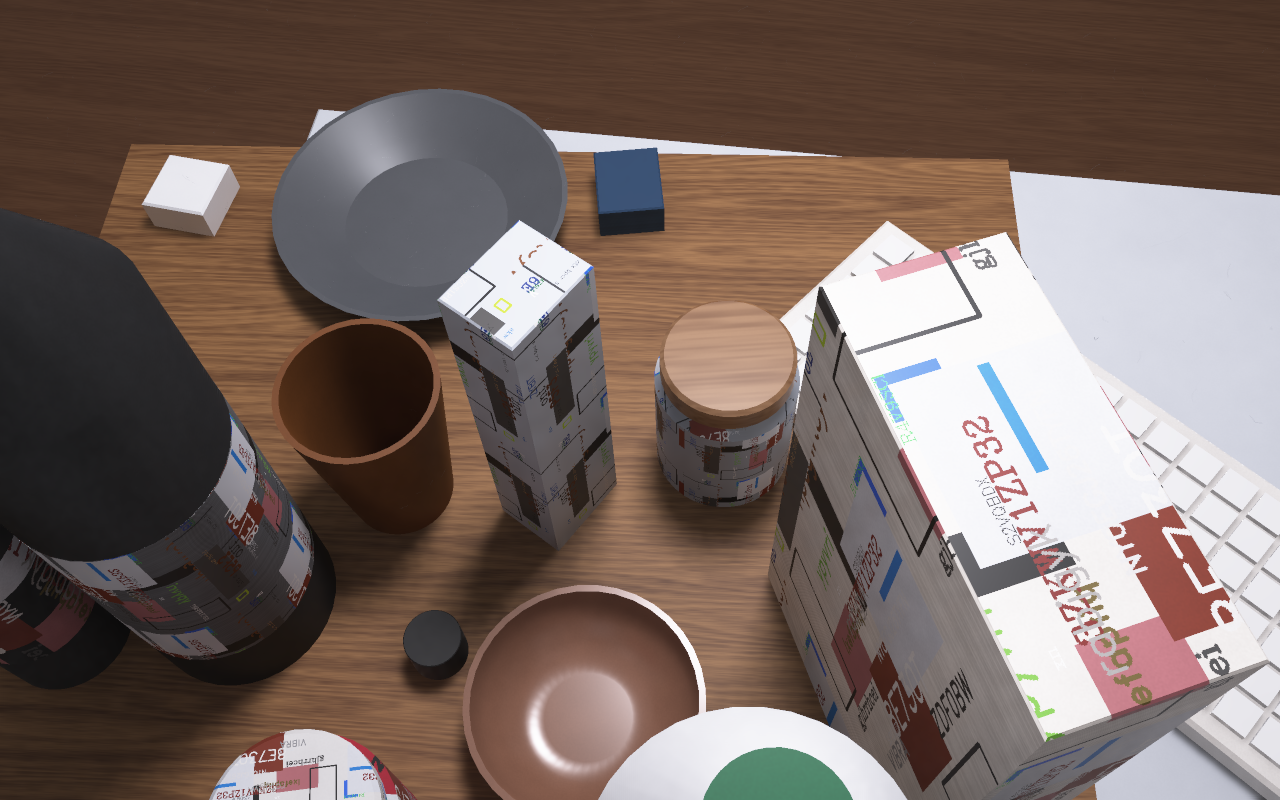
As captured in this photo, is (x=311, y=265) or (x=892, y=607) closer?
(x=892, y=607)

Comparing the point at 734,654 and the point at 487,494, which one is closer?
the point at 734,654

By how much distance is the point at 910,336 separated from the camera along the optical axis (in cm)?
35.0

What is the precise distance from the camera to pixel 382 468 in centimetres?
50.6

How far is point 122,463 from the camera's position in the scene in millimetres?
379

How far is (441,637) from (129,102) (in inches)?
51.48

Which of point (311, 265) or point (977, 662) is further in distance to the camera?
point (311, 265)

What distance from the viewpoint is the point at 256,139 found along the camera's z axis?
1543mm

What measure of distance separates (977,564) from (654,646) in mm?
251

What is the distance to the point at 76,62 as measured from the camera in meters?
1.624

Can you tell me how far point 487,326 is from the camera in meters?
0.423

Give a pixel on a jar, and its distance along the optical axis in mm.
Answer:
(725, 402), 509 mm

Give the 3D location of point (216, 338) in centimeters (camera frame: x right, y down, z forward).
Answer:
(-23.4, -3.4, 64.9)

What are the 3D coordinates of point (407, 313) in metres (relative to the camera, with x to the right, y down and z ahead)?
(-0.124, -0.046, 0.627)

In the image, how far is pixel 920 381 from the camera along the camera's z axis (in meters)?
0.342

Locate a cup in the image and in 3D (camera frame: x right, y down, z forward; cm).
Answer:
(366, 413), at (-13.5, 0.7, 58.0)

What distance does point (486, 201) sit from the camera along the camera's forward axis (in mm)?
686

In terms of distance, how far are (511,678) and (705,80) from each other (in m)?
1.183

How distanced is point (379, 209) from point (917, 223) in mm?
312
